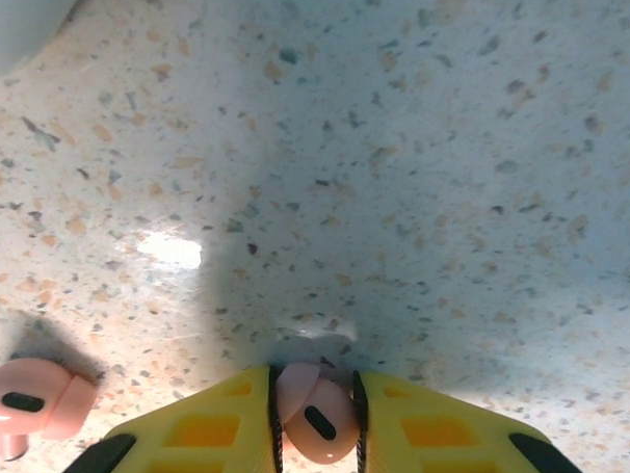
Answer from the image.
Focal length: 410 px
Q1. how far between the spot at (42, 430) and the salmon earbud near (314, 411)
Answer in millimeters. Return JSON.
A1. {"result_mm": 58}

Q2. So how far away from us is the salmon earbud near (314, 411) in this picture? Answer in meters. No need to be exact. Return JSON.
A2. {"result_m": 0.08}

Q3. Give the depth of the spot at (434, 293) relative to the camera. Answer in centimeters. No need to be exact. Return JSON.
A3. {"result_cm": 8}

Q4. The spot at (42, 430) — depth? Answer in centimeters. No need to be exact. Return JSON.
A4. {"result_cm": 8}

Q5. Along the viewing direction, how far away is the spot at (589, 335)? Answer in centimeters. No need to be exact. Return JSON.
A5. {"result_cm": 9}

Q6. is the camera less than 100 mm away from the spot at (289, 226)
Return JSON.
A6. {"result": true}

